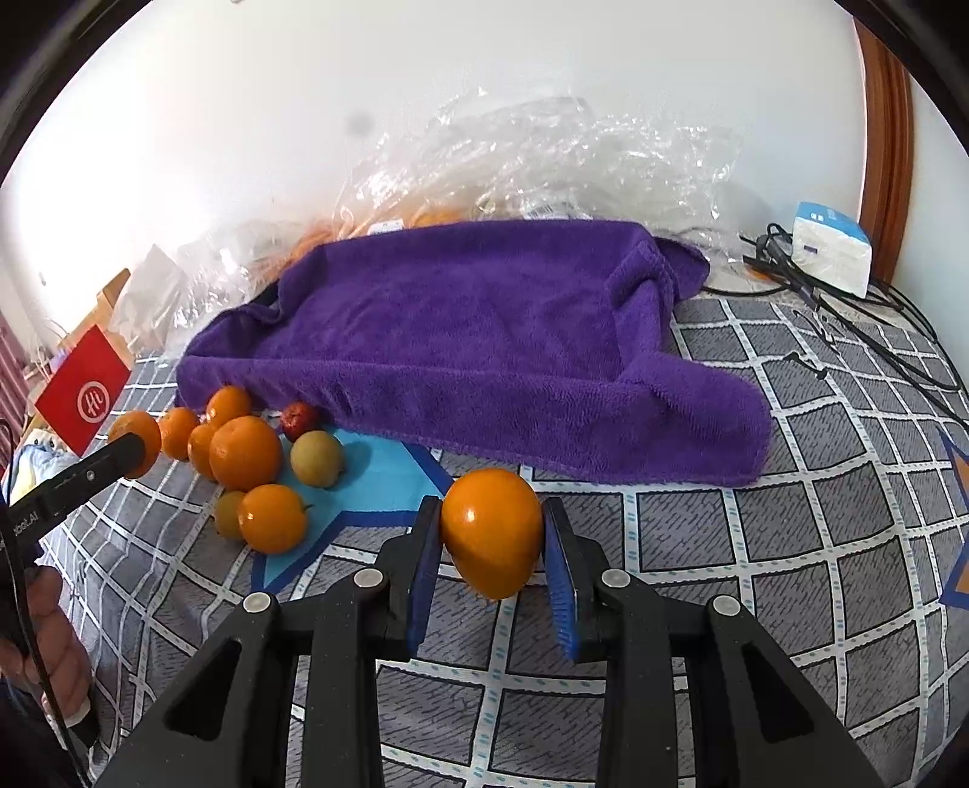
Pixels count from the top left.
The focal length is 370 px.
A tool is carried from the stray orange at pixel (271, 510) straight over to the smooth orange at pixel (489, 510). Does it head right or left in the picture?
right

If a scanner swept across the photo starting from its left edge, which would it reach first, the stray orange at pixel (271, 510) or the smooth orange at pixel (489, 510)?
the stray orange

